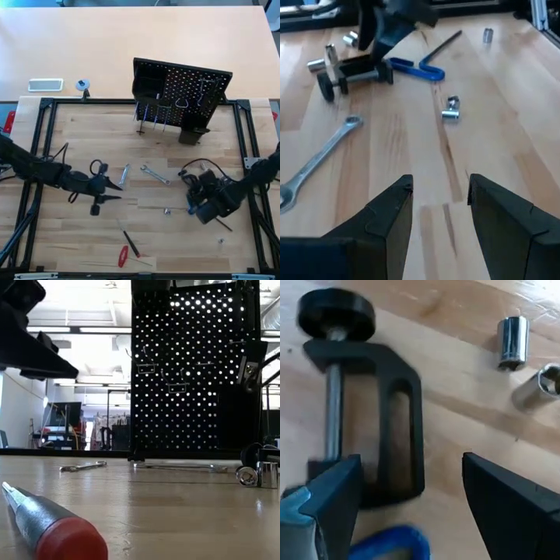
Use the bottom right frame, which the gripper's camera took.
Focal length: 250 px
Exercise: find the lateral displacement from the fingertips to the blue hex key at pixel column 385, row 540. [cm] 1.3 left
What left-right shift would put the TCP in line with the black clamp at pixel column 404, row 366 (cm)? 0.4 left
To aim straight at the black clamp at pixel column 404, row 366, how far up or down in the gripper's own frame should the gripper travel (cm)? 3.8 up
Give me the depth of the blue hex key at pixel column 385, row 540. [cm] 12.4
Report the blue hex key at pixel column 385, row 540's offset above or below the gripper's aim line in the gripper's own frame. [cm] 4.3 down
